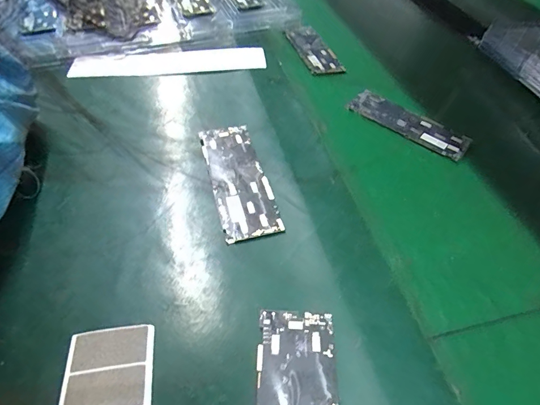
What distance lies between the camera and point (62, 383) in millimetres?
193

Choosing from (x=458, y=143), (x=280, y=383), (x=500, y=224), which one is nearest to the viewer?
(x=280, y=383)

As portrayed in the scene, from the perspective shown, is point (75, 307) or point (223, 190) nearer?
point (75, 307)

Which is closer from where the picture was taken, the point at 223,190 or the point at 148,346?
the point at 148,346

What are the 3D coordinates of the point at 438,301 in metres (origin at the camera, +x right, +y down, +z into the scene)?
(0.114, 0.067, 0.242)

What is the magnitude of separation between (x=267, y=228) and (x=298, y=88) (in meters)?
0.20

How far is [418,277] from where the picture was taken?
252 mm

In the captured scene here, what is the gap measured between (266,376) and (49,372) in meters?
0.12

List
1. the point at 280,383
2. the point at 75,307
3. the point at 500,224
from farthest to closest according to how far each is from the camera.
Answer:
the point at 500,224, the point at 75,307, the point at 280,383

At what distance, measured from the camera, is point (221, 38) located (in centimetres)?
43.9

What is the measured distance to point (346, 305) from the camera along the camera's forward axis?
22.8cm

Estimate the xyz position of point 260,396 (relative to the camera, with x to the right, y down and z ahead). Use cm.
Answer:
(-0.5, 10.4, 19.2)

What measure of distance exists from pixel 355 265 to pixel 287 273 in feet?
0.16

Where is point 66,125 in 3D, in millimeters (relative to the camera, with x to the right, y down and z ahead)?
(-192, -73, 339)

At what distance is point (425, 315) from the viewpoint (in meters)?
0.23

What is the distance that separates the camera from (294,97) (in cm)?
38.0

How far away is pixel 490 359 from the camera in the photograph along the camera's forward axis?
0.720 feet

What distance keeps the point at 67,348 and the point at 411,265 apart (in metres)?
0.23

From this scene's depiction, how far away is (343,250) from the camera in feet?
0.83

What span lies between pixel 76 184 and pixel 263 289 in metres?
0.18

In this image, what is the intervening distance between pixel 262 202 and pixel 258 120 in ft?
0.35

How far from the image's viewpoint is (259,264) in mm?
248

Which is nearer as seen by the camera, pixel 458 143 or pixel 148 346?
pixel 148 346
